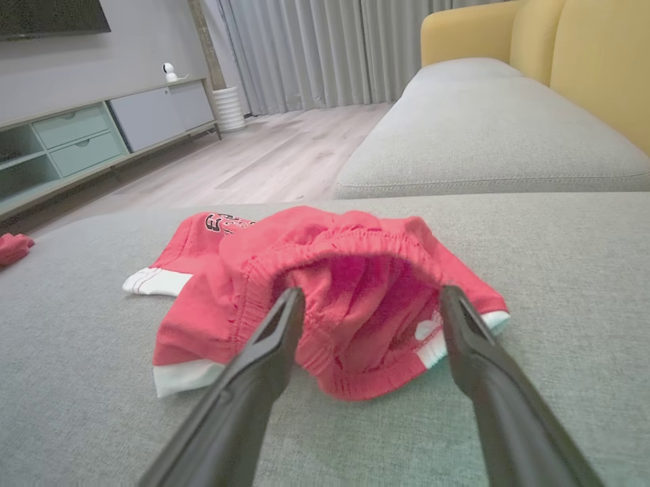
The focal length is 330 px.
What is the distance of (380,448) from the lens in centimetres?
14.6

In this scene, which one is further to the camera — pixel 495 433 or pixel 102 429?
pixel 102 429

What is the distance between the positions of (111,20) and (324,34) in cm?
179.6

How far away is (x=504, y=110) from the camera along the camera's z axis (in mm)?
741

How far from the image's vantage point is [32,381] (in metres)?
0.242

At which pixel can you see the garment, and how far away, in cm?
(339, 290), 15.5 cm

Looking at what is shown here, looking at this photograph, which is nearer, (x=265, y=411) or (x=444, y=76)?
(x=265, y=411)

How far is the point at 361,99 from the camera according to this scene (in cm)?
360.0

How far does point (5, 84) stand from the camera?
77.78 inches

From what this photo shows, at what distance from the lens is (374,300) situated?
15.9cm

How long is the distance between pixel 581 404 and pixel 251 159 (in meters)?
2.326

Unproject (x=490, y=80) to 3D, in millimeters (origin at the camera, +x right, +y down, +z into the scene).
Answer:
(592, -585, 1169)

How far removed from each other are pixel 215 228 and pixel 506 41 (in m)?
2.656

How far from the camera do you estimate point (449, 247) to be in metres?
0.267

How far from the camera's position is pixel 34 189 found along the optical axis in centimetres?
184.4

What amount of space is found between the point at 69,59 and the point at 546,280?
9.631ft

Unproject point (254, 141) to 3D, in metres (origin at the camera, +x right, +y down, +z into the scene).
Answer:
(-0.558, -0.820, 2.852)
